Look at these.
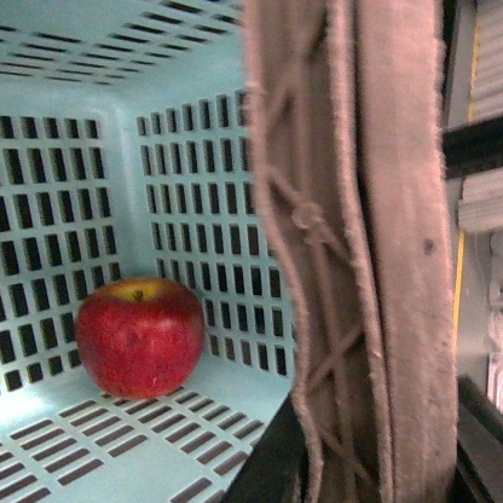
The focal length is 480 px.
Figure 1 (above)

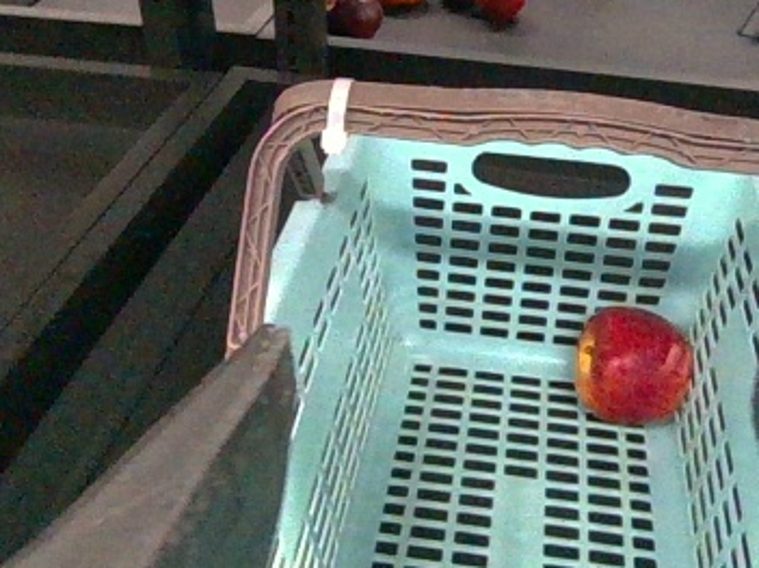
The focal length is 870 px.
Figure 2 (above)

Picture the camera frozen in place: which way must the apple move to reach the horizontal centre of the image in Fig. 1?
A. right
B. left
A
